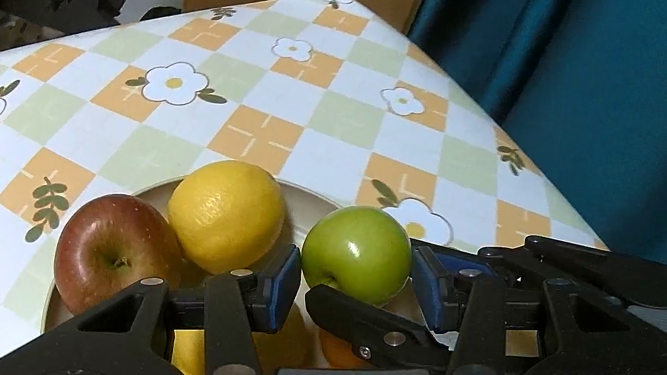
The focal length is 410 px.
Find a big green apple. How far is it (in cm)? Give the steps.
Position in the image: (357, 251)
Endpoints: (346, 293), (370, 207)
Size in pixels = sqrt((370 - 346)^2 + (293 - 207)^2) = 89 px
Physical size: about 3.5 cm
Distance from the camera = focal length * physical size / size in pixels = 410 * 3.5 / 89 = 16.1 cm
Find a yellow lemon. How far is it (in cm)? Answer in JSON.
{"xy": [226, 212], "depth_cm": 18.6}
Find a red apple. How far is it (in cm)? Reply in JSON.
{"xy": [117, 241], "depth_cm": 15.1}
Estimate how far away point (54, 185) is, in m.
0.216
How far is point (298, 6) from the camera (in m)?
0.461
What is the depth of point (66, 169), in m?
0.227
